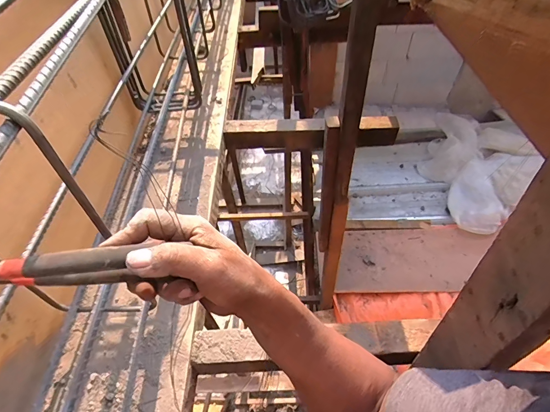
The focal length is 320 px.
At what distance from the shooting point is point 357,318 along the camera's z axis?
154.4 centimetres

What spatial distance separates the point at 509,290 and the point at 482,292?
0.036 m

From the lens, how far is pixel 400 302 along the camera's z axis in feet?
5.141

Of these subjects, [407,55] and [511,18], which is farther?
[407,55]

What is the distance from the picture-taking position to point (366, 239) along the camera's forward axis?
5.828ft

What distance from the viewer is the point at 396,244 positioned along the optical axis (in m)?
1.735

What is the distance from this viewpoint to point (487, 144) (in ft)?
6.690

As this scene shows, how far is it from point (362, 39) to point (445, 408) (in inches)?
21.78

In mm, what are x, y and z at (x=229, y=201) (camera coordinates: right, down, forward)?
(-393, -38, 2808)

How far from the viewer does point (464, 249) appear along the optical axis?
5.298ft

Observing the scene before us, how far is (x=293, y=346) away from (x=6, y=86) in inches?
14.19

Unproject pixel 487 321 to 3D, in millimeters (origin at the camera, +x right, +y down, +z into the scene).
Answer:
(190, 103, 290)

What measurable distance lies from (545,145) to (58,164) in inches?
34.72

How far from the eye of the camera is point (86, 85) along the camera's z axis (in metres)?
0.578

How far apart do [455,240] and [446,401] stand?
159.4 centimetres

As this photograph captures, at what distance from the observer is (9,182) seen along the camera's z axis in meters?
0.419

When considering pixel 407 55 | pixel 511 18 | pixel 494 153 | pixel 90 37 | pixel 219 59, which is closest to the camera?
pixel 511 18

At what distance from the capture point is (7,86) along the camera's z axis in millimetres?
295

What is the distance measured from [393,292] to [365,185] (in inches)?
28.53

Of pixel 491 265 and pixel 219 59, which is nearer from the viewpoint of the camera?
pixel 491 265

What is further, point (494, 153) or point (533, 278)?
point (494, 153)

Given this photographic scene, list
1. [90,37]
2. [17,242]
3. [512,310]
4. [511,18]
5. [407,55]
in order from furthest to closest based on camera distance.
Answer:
[407,55], [90,37], [17,242], [512,310], [511,18]

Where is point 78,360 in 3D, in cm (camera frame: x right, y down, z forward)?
(-18.5, 14.5, 30.3)
